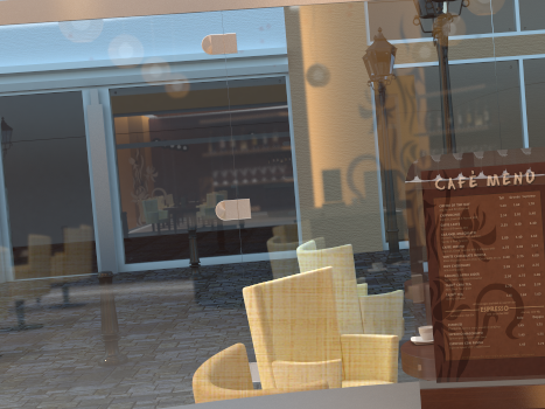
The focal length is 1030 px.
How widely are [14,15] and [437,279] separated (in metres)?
5.16

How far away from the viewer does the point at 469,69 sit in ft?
20.6

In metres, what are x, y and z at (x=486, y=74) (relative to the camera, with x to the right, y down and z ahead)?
(1.31, -0.80, 6.26)

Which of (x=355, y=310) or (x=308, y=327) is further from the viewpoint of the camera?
(x=355, y=310)

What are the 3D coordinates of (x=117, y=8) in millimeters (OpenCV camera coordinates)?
(-917, -1165, 6308)

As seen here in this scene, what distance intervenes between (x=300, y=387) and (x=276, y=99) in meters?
4.05

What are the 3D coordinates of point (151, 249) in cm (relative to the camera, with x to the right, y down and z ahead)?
(-73, 27, 636)

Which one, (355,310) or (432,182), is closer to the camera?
(432,182)

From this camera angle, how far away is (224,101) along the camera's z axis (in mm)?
6315

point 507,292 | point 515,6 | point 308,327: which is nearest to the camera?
point 507,292

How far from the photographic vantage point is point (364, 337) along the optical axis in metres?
5.08

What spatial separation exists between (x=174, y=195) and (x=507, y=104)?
2104 millimetres

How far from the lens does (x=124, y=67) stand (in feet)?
20.8

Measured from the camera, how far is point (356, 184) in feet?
20.7

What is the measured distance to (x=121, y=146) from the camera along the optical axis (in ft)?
20.8

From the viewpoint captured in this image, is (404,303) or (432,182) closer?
(432,182)

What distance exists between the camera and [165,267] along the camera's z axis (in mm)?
6358

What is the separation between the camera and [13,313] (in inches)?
252

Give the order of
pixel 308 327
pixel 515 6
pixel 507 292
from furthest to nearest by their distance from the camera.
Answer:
pixel 515 6, pixel 308 327, pixel 507 292

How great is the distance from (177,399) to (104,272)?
885mm

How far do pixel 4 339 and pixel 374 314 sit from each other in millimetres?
2227

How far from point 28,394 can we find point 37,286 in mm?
651

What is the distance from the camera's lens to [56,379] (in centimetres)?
640
